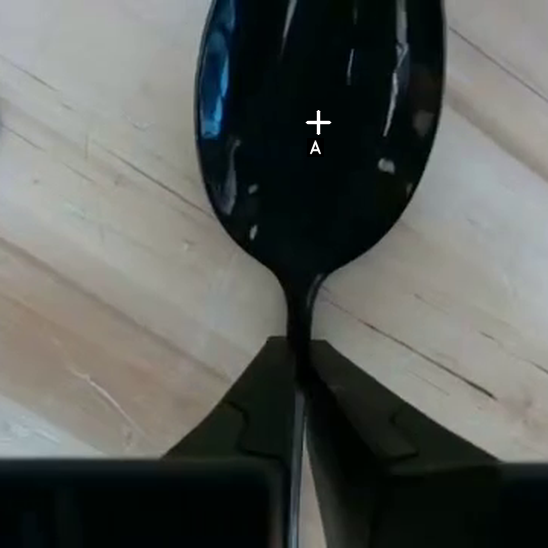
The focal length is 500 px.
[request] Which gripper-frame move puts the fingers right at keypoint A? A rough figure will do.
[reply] right: 1 mm, up: 51 mm and back: 4 mm
